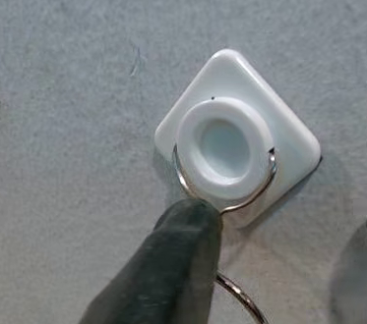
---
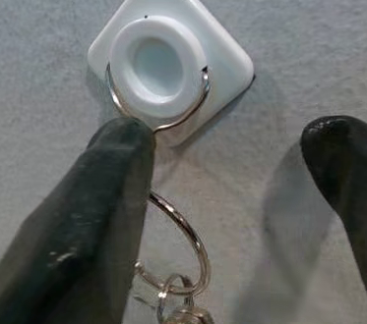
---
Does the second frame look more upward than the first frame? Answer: No
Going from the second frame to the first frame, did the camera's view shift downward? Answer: No
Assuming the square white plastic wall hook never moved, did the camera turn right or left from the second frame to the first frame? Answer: Left
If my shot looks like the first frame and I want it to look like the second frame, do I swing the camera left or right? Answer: Right
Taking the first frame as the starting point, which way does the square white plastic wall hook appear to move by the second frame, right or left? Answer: Left
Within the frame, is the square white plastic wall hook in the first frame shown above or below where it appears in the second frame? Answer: Below
